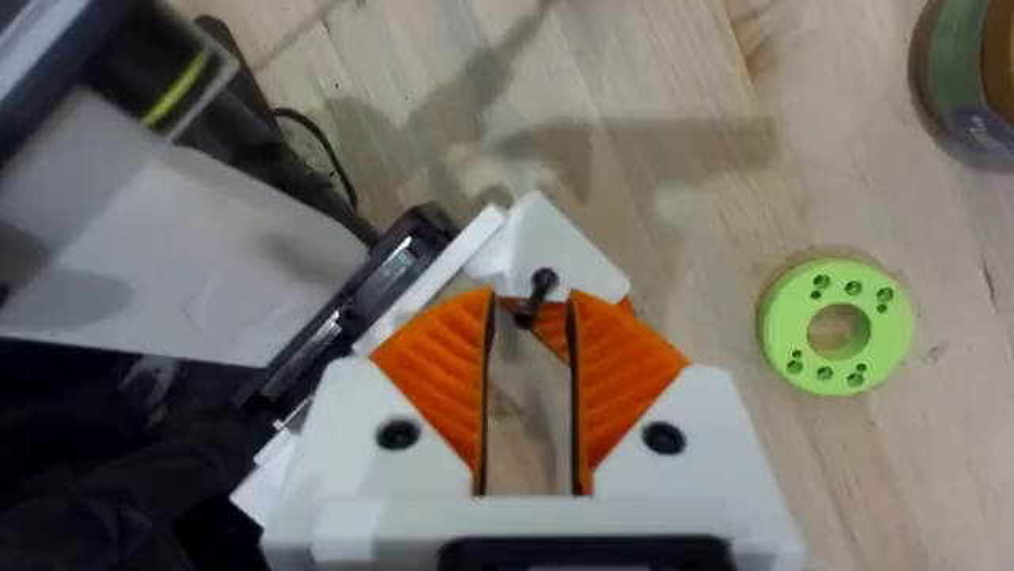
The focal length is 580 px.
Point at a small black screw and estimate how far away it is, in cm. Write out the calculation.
Location: (544, 278)
Endpoints: (518, 326), (550, 270)
Apparent span = sqrt((550 - 518)^2 + (326 - 270)^2) = 64 px
True span ≈ 2.5 cm
Distance from the camera = focal length * true span / apparent span = 580 * 2.5 / 64 = 22.7 cm
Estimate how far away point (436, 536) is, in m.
0.093
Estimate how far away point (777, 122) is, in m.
0.357
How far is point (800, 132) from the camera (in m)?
0.356
